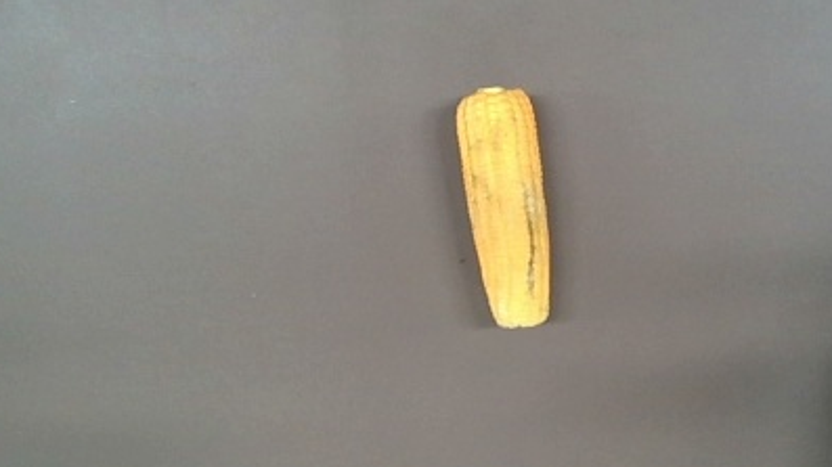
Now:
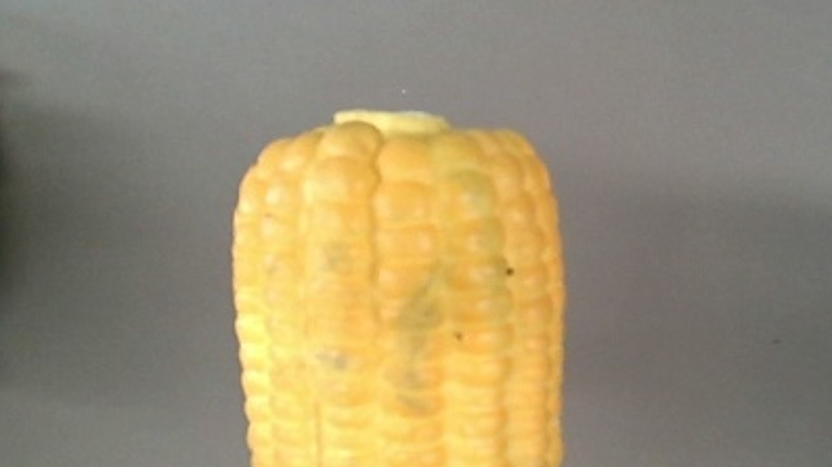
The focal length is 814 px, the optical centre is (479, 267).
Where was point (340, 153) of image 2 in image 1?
moved
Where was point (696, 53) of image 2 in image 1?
[315, 24]
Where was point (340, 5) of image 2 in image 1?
out of view
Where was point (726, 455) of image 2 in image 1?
[445, 383]
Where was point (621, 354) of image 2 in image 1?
[325, 309]
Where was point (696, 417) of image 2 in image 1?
[408, 353]
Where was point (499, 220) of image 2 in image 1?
moved
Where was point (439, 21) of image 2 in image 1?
[87, 41]
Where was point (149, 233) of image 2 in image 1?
out of view
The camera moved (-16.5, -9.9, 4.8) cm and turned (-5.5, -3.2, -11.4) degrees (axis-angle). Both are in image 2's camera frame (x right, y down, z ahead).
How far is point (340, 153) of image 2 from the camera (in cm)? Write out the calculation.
Same point in image 1: it moved, so can't triangulate
Estimated depth: about 10.6 cm
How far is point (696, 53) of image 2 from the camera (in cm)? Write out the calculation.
Same point in image 1: (315, 24)
Lens distortion: small
Corrected for the turn = (315, 24) rotated by (5.5, 3.2, 11.4) degrees = (417, -85)
Disparity in x = 417 - 696 = -279 px
Pixels from centre = 417 - 479 = -62 px
Depth = (focal length * move right - pixels from centre * move ahead) / disparity = (814 * (-16.5) - (-62) * 4.8) / (-279) = (-13431 - (-297.6)) / (-279) = -13133.4 / (-279) = 47.1 cm
